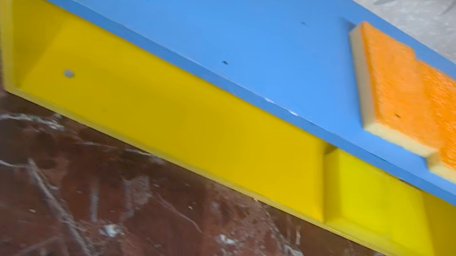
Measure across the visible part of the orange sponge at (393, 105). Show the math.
Physical size ≈ 12.0 cm
Opposite edges: (370, 25), (407, 149)
Size in pixels = sqrt((407 - 370)^2 + (149 - 25)^2) = 129 px
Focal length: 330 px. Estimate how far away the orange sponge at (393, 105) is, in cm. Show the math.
Depth = focal length * physical size / size in pixels = 330 * 12.0 / 129 = 30.7 cm
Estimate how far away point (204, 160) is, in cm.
35.3
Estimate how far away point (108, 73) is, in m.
0.35
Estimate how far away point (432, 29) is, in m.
0.59
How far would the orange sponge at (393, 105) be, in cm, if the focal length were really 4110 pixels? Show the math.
Depth = focal length * physical size / size in pixels = 4110 * 12.0 / 129 = 382.3 cm
